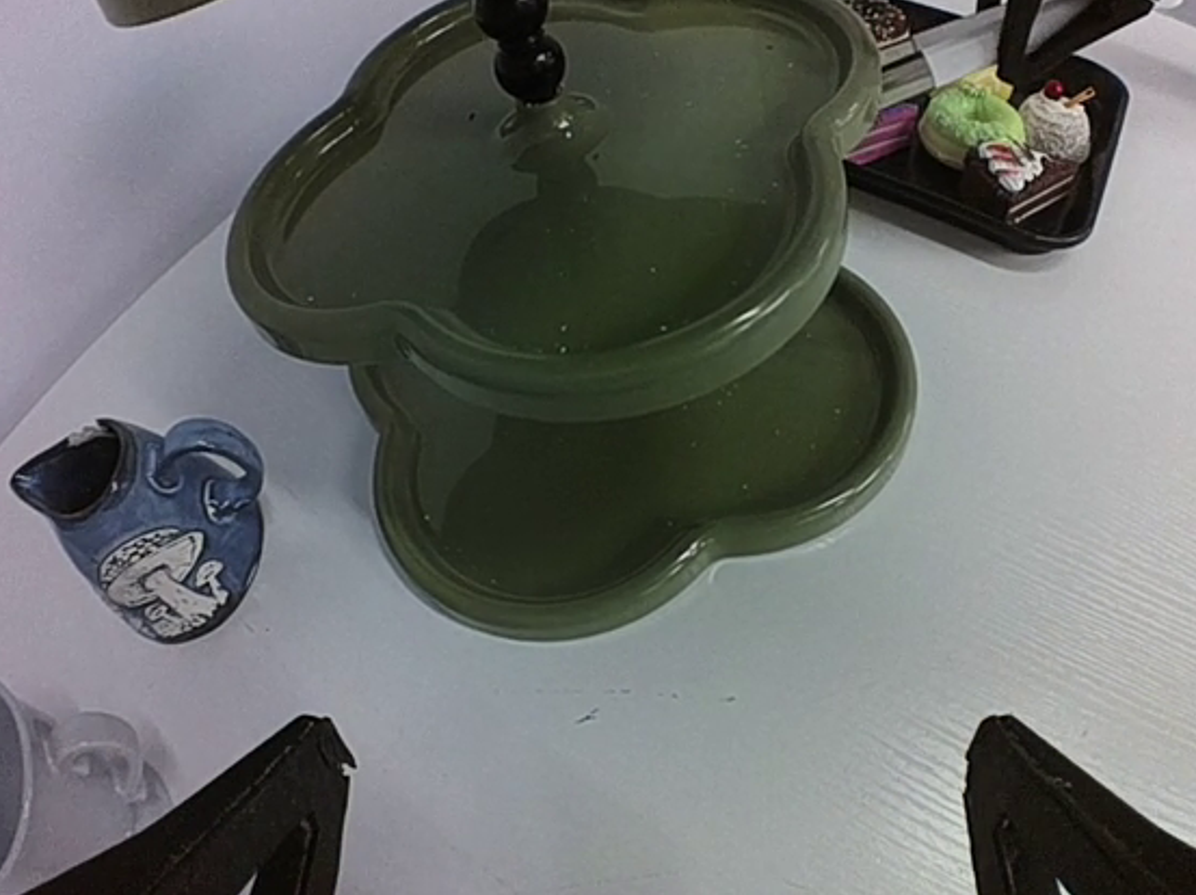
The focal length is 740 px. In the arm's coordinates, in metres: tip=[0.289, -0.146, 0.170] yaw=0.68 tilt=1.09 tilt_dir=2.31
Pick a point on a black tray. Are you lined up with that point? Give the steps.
Black tray: pixel (913, 180)
Where the gripper would land if it went straight down: (710, 828)
Error right in the image ≈ 0.133 m
Error up in the image ≈ 0.333 m
Image right, in the arm's axes = (cos(yaw), sin(yaw)) = (cos(0.68), sin(0.68)) = (0.778, 0.629)
Image up, in the arm's axes = (-sin(yaw), cos(yaw)) = (-0.629, 0.778)
Move = error right * image right + error up * image up = 0.133 * (0.778, 0.629) + 0.333 * (-0.629, 0.778) = (-0.106, 0.343) m
New position = tip + move = (0.289, -0.146) + (-0.106, 0.343) = (0.183, 0.197) m
Distance to move = sqrt((-0.106)^2 + 0.343^2) = 0.359 m
Lined up (within 0.02 m)? 0.359 >= 0.02, so no
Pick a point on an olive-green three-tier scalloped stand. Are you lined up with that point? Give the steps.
Olive-green three-tier scalloped stand: pixel (630, 381)
Where the gripper would land if it went straight down: (710, 828)
Error right in the image ≈ -0.011 m
Error up in the image ≈ 0.095 m
Image right, in the arm's axes = (cos(yaw), sin(yaw)) = (cos(0.68), sin(0.68)) = (0.778, 0.629)
Image up, in the arm's axes = (-sin(yaw), cos(yaw)) = (-0.629, 0.778)
Move = error right * image right + error up * image up = -0.011 * (0.778, 0.629) + 0.095 * (-0.629, 0.778) = (-0.068, 0.067) m
New position = tip + move = (0.289, -0.146) + (-0.068, 0.067) = (0.221, -0.079) m
Distance to move = sqrt((-0.068)^2 + 0.067^2) = 0.095 m
Lined up (within 0.02 m)? 0.095 >= 0.02, so no
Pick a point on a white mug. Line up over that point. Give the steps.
White mug: pixel (72, 785)
Where the gripper would land if it went straight down: (710, 828)
Error right in the image ≈ -0.217 m
Error up in the image ≈ -0.022 m, ignoring height (the point only appears above the landing spot because of the viewpoint)
Image right, in the arm's axes = (cos(yaw), sin(yaw)) = (cos(0.68), sin(0.68)) = (0.778, 0.629)
Image up, in the arm's axes = (-sin(yaw), cos(yaw)) = (-0.629, 0.778)
Move = error right * image right + error up * image up = -0.217 * (0.778, 0.629) + (-0.022) * (-0.629, 0.778) = (-0.155, -0.154) m
New position = tip + move = (0.289, -0.146) + (-0.155, -0.154) = (0.134, -0.300) m
Distance to move = sqrt((-0.155)^2 + (-0.154)^2) = 0.218 m
Lined up before moving (within 0.02 m)? 0.218 >= 0.02, so no
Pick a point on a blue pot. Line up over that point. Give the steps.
Blue pot: pixel (158, 522)
Where the gripper would land if it went straight down: (710, 828)
Error right in the image ≈ -0.220 m
Error up in the image ≈ 0.093 m
Image right, in the arm's axes = (cos(yaw), sin(yaw)) = (cos(0.68), sin(0.68)) = (0.778, 0.629)
Image up, in the arm's axes = (-sin(yaw), cos(yaw)) = (-0.629, 0.778)
Move = error right * image right + error up * image up = -0.220 * (0.778, 0.629) + 0.093 * (-0.629, 0.778) = (-0.230, -0.066) m
New position = tip + move = (0.289, -0.146) + (-0.230, -0.066) = (0.059, -0.212) m
Distance to move = sqrt((-0.230)^2 + (-0.066)^2) = 0.239 m
Lined up before moving (within 0.02 m)? 0.239 >= 0.02, so no
